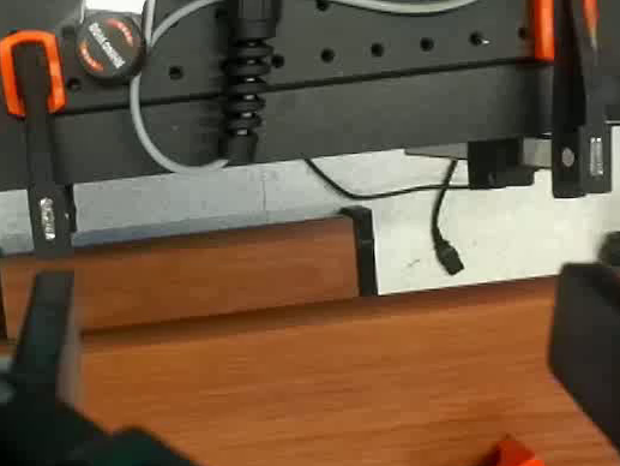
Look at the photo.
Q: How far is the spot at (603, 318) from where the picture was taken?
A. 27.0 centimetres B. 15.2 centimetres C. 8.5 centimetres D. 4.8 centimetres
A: B. 15.2 centimetres
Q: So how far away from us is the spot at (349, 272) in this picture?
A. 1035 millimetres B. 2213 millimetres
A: A. 1035 millimetres
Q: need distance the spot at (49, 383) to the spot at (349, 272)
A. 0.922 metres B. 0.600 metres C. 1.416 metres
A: A. 0.922 metres
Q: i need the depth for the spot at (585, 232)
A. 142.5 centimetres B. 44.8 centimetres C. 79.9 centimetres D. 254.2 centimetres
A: A. 142.5 centimetres
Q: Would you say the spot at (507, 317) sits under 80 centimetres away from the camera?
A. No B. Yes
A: B. Yes
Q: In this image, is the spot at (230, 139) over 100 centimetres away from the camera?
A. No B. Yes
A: A. No
